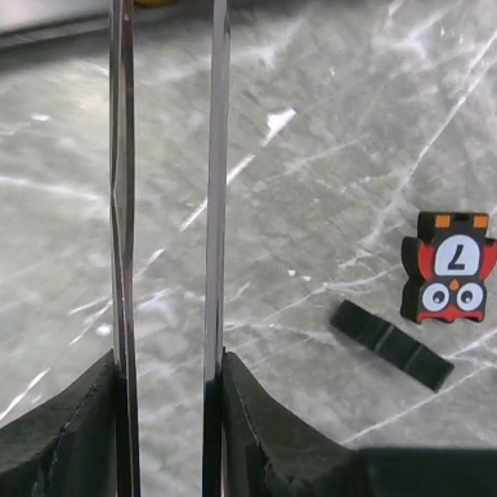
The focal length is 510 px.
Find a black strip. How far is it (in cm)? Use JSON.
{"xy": [393, 344], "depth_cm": 26.5}
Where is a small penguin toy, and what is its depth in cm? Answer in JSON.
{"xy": [448, 265], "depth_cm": 31.1}
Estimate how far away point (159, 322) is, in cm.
31.5
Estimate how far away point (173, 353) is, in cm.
32.0
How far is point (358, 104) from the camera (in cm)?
30.2
